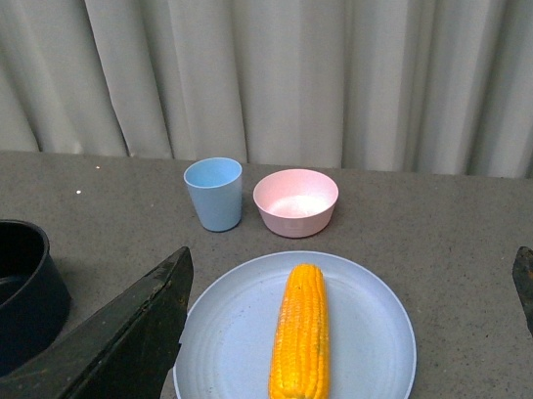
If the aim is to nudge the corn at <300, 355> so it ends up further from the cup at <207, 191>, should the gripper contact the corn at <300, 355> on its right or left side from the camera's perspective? left
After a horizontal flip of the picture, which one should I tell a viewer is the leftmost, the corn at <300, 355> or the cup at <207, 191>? the corn
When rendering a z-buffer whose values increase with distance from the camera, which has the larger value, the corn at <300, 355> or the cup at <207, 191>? the cup
